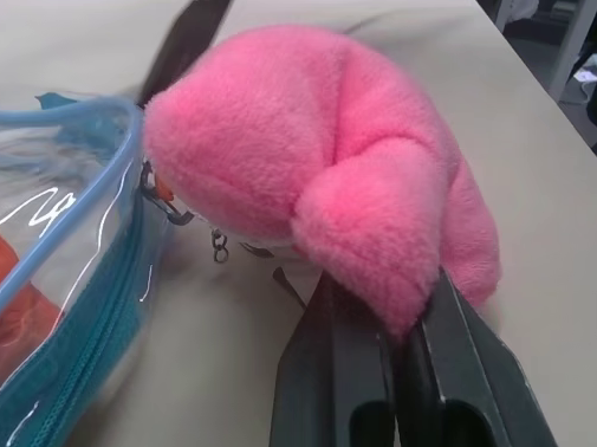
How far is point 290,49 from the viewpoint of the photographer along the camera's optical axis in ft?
0.288

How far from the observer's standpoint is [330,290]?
68mm

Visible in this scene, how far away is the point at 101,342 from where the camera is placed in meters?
0.115

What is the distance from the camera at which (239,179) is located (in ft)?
0.244

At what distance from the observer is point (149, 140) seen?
0.259 ft

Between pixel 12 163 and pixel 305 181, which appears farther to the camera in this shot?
pixel 12 163

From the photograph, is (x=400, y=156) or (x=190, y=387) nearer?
(x=400, y=156)

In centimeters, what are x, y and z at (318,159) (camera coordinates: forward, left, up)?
(7.9, -0.3, 1.1)

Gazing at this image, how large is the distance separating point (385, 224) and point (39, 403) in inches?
3.23

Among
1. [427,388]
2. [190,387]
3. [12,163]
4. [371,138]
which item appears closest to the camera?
[427,388]

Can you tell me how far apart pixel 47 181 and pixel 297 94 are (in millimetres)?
112

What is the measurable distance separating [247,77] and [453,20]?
33.0cm

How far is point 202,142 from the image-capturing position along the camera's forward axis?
7.4 cm

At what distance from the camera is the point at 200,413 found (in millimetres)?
111

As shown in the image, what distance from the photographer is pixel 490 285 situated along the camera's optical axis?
0.360 feet

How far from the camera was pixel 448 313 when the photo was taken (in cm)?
6.5

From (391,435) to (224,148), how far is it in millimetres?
48

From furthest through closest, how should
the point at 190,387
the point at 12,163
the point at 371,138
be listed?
the point at 12,163 → the point at 190,387 → the point at 371,138

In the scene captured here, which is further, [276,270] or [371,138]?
[276,270]

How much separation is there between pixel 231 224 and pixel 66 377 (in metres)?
0.059

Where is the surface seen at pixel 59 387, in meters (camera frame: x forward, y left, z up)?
(0.103, 0.052, -0.036)

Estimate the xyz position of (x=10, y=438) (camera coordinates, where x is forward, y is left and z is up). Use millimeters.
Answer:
(90, 55, -41)
